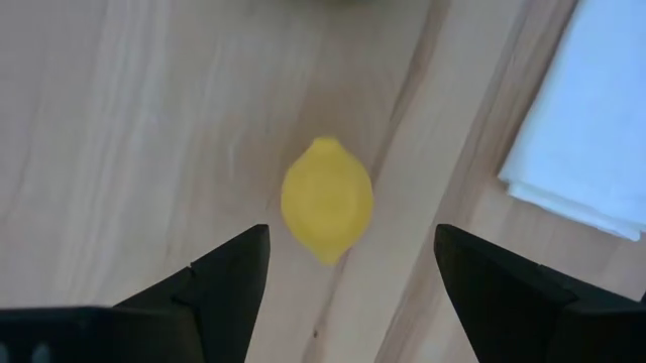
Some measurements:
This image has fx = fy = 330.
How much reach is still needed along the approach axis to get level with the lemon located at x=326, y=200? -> Something like 1.2 inches.
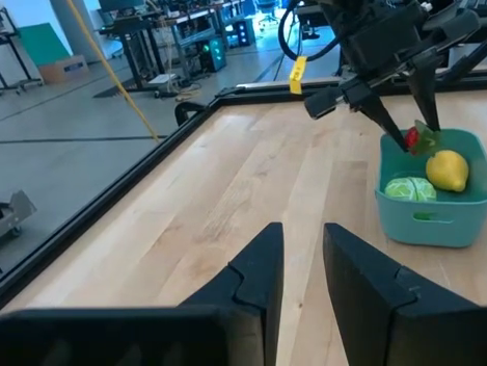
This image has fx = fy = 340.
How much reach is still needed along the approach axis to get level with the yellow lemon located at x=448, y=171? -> Something like 10.0 inches.
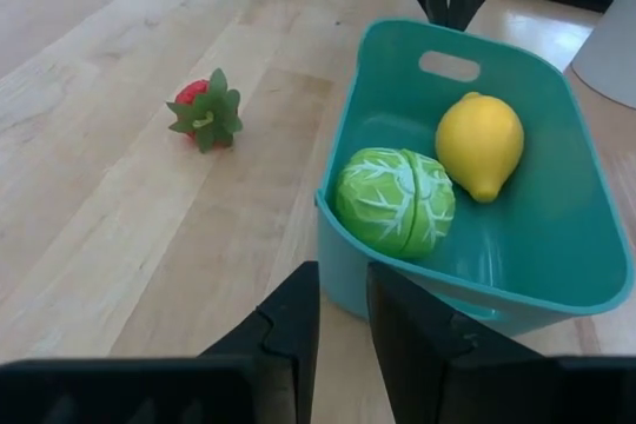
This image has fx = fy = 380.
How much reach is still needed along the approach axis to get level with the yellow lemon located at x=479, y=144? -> Something like 3.6 inches.
